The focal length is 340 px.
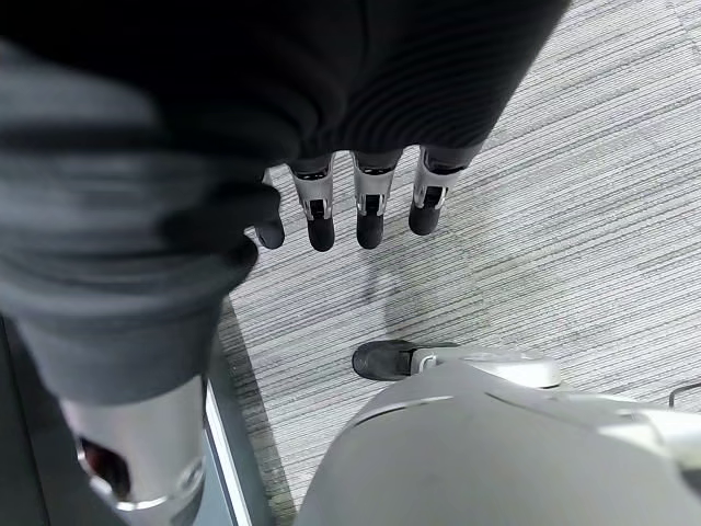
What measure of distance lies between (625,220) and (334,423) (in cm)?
56.7

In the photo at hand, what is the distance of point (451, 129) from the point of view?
87 millimetres

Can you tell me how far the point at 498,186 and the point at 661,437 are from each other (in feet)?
1.713

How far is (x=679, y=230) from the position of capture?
0.530 meters

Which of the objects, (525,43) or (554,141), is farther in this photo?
(554,141)

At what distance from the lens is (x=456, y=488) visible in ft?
0.369

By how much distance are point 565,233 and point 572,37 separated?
1.072ft

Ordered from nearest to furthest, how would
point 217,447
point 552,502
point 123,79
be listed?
point 123,79, point 552,502, point 217,447

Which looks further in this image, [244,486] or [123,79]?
[244,486]

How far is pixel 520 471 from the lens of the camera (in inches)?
4.49

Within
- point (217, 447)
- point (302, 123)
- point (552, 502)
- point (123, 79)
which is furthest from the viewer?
point (217, 447)

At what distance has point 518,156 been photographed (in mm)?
574

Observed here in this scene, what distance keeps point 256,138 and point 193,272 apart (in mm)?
27

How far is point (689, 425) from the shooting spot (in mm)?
135

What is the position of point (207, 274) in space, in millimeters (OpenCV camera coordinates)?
(-24, -1, 67)

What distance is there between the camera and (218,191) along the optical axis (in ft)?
0.199

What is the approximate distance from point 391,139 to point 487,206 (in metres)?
0.551

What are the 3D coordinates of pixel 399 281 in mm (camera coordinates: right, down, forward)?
(115, 1, 601)

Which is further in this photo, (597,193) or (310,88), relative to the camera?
(597,193)

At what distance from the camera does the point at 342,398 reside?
57.1cm

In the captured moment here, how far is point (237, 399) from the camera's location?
22.11 inches

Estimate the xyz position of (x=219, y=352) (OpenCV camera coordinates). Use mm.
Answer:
(-184, 116, 561)

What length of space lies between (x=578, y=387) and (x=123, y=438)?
654 mm
